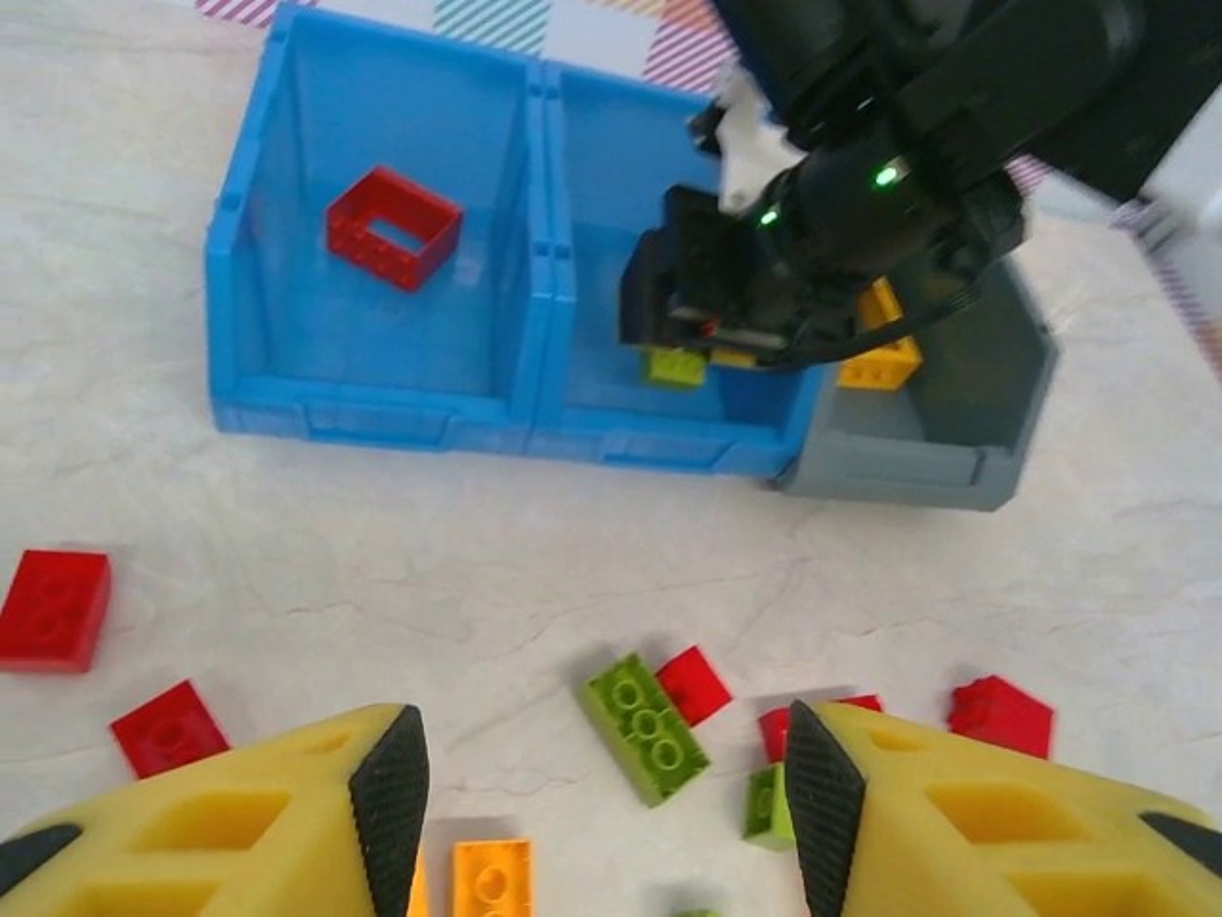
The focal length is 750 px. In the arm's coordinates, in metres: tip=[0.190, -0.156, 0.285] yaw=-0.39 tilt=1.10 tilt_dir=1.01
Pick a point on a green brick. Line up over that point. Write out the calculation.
Green brick: pixel (646, 725)
Spot straight below the gripper: (400, 914)
Offset right in the picture: about 0.103 m
Offset up in the picture: about 0.078 m
Picture right, in the arm's axes = (cos(yaw), sin(yaw)) = (cos(-0.39), sin(-0.39)) = (0.925, -0.380)
Picture up, in the arm's axes = (-sin(yaw), cos(yaw)) = (0.380, 0.925)
Move = offset right * picture right + offset up * picture up = 0.103 * (0.925, -0.380) + 0.078 * (0.380, 0.925) = (0.125, 0.033) m
New position = tip + move = (0.190, -0.156) + (0.125, 0.033) = (0.315, -0.123) m
Distance to move = sqrt(0.125^2 + 0.033^2) = 0.129 m
Lined up before moving (within 0.02 m)? 0.129 >= 0.02, so no
